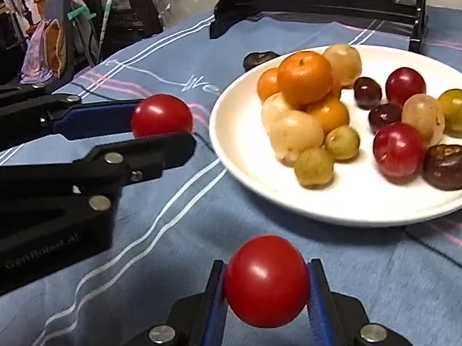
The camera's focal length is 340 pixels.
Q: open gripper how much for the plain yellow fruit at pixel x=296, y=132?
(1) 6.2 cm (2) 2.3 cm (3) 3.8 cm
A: (3) 3.8 cm
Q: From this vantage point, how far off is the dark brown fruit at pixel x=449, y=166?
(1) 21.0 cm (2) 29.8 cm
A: (1) 21.0 cm
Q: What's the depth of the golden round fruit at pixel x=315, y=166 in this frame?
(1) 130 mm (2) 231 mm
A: (2) 231 mm
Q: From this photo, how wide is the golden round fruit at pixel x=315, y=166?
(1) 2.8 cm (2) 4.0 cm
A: (1) 2.8 cm
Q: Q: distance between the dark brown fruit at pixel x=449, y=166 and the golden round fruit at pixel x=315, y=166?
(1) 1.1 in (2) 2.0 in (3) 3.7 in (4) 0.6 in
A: (3) 3.7 in
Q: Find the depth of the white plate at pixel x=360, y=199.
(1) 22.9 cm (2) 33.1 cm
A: (1) 22.9 cm
